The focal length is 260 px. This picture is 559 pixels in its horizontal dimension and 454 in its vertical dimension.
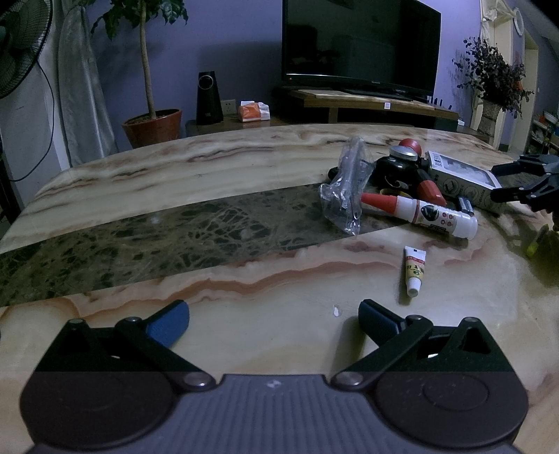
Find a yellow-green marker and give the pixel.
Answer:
(536, 240)

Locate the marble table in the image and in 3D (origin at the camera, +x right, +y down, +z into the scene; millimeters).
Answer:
(174, 174), at (-138, -92, 330)

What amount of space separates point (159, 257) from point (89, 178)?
0.29 m

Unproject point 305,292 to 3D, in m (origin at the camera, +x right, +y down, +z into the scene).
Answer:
(0.020, 0.034, 0.172)

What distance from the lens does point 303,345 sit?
0.14m

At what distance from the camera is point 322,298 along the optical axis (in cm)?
16.7

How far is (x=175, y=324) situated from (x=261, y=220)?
133 millimetres

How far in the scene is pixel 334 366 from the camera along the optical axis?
0.13 meters

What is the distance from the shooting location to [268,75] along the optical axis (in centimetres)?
120.8

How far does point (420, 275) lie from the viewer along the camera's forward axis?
6.56 inches

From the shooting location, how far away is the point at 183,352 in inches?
5.30

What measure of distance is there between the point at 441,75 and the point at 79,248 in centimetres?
242.5

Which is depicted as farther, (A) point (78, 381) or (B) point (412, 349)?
(B) point (412, 349)

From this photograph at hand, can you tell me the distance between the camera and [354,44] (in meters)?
0.97

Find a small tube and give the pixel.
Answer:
(413, 270)

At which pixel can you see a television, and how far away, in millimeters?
(360, 42), 967 millimeters

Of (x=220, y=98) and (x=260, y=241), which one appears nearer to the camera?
(x=260, y=241)

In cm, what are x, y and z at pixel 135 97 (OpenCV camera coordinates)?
(-72.6, -74.6, 104.9)

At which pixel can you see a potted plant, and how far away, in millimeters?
(151, 122), 792 millimeters

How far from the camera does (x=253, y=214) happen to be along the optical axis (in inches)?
9.73

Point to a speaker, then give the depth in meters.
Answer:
(209, 97), 1.007 meters

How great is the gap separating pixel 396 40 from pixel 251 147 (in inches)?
52.22

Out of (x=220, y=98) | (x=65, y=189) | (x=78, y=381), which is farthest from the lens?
(x=220, y=98)
